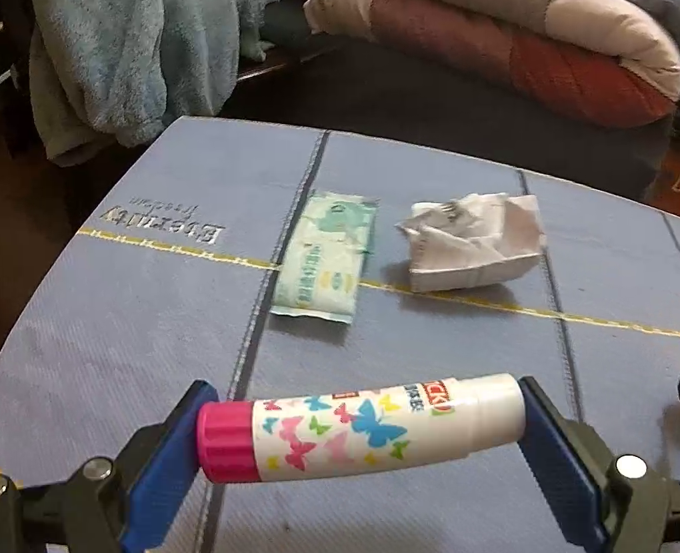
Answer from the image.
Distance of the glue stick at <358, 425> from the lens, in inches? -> approx. 3.8in
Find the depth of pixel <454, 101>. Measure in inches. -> approx. 19.3in
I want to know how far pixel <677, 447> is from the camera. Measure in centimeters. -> approx. 15.7cm
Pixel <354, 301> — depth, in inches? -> approx. 7.9in
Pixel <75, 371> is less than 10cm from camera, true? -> no
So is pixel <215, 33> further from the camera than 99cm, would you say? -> no
